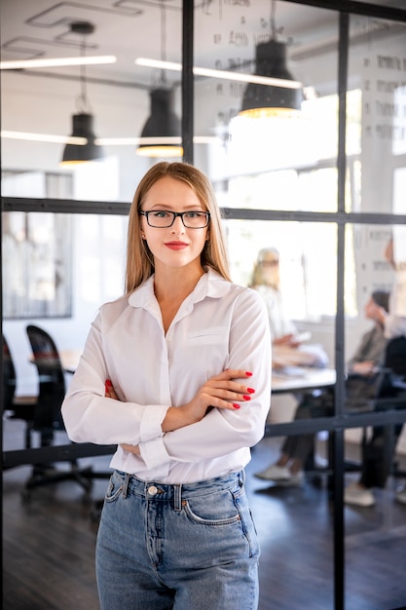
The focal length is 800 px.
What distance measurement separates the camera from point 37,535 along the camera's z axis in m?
4.04

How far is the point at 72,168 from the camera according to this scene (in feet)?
21.0

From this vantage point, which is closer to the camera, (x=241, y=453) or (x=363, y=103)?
(x=241, y=453)

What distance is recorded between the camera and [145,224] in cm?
175

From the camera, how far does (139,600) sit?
1692 mm

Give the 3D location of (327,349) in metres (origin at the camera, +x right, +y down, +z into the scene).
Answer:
(0.50, 0.18, 3.24)

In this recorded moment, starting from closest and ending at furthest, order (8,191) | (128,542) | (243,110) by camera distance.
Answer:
(128,542)
(243,110)
(8,191)

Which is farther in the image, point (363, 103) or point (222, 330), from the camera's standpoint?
point (363, 103)

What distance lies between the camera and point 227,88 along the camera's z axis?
291 centimetres

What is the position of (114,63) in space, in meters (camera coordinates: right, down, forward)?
(-0.65, -1.78, 5.93)

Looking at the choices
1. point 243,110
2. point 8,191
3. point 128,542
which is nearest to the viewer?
point 128,542

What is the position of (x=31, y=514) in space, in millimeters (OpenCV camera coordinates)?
(-937, 1142, 4402)

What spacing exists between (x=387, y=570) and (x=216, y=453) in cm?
210

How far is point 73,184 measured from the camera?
21.0ft

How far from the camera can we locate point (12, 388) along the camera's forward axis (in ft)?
13.3

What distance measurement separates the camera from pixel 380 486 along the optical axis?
353 centimetres

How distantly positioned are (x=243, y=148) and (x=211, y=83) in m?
0.27

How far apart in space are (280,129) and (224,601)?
189 centimetres

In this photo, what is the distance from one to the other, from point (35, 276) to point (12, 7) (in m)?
2.16

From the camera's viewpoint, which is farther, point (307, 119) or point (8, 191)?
point (8, 191)

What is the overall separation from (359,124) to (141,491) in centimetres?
204

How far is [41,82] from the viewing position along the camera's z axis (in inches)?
247

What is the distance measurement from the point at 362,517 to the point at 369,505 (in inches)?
2.6
